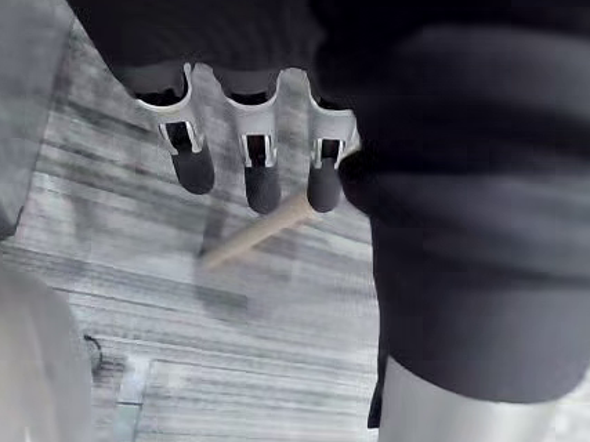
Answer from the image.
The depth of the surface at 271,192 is 8 inches.
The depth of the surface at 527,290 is 2 inches.
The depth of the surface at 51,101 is 22 inches.
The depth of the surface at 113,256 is 21 inches.
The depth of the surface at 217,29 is 3 inches.
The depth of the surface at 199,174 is 7 inches.
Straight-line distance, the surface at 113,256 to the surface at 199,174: 16 inches.
